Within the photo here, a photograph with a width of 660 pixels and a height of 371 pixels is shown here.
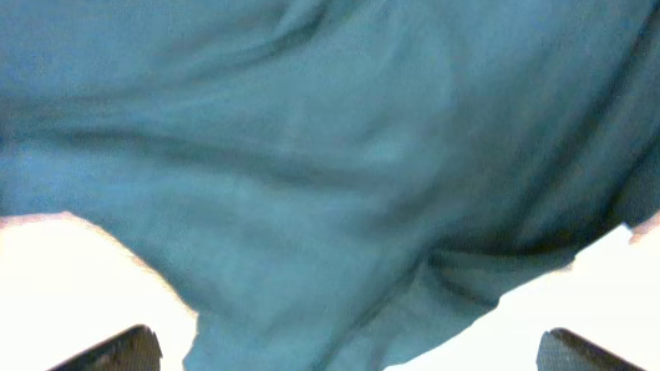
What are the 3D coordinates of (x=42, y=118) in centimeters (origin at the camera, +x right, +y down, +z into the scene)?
(-20.6, -4.8, 29.9)

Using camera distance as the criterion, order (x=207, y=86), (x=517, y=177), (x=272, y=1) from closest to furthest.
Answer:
(x=517, y=177) → (x=272, y=1) → (x=207, y=86)

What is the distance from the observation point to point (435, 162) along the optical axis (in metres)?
0.237

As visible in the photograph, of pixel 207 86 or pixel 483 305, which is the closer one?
pixel 483 305

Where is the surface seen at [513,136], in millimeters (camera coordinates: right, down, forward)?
(100, -27, 215)

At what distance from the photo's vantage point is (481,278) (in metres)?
0.243

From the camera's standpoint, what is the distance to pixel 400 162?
0.247 m

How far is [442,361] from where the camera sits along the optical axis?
0.908 feet

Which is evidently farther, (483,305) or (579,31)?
(483,305)

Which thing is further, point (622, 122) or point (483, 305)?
point (483, 305)

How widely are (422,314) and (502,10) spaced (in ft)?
0.621

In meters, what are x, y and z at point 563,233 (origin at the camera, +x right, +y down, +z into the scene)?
(0.131, 0.027, 0.219)

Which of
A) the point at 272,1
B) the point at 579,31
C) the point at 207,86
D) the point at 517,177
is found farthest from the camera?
the point at 207,86

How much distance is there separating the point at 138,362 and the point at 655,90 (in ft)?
0.776

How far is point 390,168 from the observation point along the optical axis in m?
0.251

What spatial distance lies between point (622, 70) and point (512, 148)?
0.202 feet

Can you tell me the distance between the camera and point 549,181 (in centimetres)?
21.4

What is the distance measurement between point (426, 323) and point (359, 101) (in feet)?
0.506

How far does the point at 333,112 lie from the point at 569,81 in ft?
0.436

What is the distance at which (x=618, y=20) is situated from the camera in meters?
0.185

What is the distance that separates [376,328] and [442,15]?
0.211m

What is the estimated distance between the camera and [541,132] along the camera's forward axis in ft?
0.687

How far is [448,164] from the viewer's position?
0.767ft
